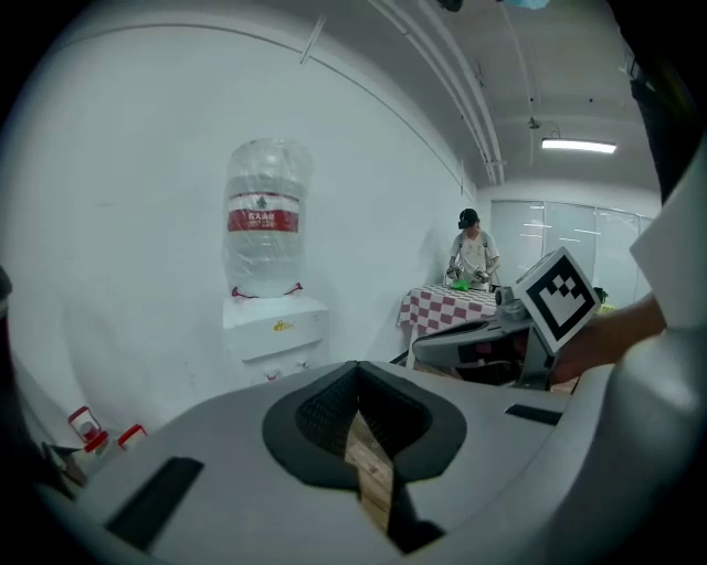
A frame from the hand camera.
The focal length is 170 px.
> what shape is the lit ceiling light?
long, thin rectangle
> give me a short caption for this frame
Gripper view of a white-walled room
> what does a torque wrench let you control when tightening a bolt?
the torque applied
> I want to know how far the dispenser at 274,326 is from the camera. [m] A rough figure will do.
Roughly 0.39 meters.
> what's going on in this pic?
A gripper's wide-angle camera looks across a white room with a bottled water cooler by the wall, a second handheld device with a black-and-white marker, and a person in a black cap behind a table with a checked cloth.
> For the point at 479,170 and the point at 349,128, which is farther from the camera?
The point at 479,170.
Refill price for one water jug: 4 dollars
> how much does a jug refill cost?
4 dollars
